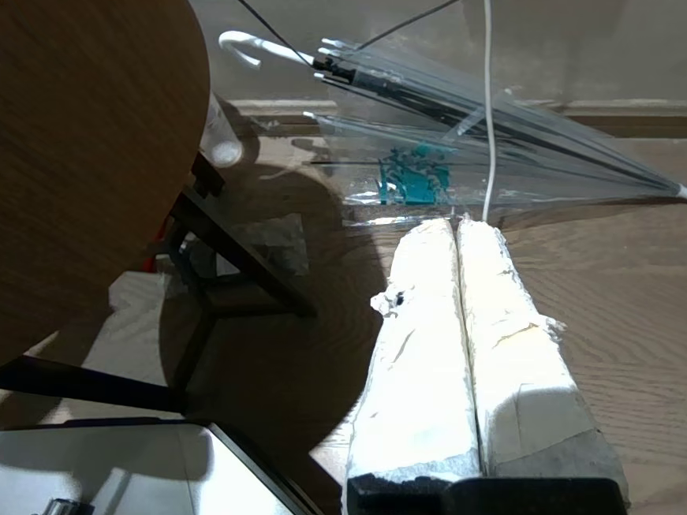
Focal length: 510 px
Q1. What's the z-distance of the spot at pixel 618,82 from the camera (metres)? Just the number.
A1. 0.709

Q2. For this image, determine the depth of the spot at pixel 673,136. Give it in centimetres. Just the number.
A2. 78.1

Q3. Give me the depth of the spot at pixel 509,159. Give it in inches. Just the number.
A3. 27.5

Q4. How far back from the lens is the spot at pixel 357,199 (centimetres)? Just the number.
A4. 77.6

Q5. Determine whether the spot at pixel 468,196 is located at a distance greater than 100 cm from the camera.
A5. No

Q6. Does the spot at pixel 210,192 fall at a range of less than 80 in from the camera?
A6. Yes

